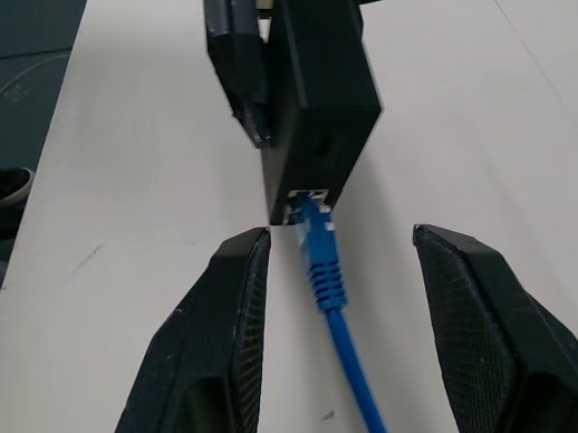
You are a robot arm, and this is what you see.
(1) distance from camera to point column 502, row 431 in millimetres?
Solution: roughly 64 millimeters
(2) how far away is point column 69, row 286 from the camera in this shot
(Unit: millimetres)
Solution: roughly 221 millimeters
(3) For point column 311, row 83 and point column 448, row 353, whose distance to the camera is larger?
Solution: point column 311, row 83
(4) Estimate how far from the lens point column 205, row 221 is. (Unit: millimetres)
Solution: roughly 244 millimeters
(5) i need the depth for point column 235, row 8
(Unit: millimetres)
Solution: roughly 132 millimeters
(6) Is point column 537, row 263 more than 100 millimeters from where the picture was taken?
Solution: yes
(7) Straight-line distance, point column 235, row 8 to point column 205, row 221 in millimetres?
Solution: roughly 133 millimeters
